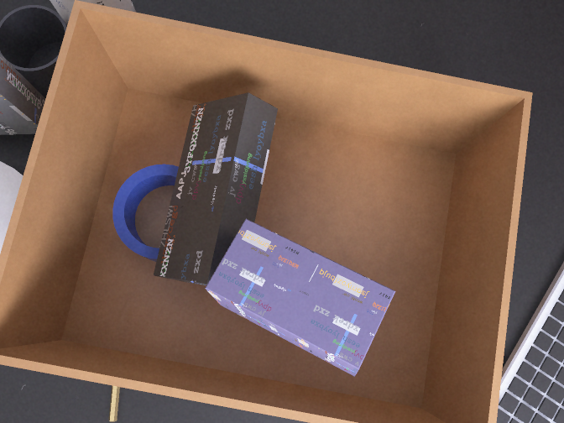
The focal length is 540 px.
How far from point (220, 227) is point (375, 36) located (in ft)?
1.109

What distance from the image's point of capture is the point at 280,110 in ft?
1.970

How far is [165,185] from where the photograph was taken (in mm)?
603

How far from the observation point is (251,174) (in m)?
0.487

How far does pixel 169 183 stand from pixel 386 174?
0.802 feet

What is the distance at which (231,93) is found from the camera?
58.1cm

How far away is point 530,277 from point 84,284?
49.3cm

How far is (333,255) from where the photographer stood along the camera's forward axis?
0.599 meters

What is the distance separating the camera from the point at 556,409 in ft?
1.851

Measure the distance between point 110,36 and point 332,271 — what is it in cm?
30.1

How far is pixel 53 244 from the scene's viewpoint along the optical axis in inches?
19.77

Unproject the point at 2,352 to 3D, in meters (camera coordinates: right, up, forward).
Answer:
(-0.217, -0.109, 0.424)

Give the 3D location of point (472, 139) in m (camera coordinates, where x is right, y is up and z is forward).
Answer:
(0.204, 0.077, 0.576)

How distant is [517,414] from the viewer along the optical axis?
562 mm

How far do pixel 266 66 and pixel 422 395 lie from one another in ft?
1.237

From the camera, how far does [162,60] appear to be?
53.1 centimetres

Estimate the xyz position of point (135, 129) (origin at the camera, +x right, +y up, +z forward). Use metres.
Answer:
(-0.166, 0.093, 0.617)

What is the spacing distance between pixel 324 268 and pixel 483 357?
6.21 inches
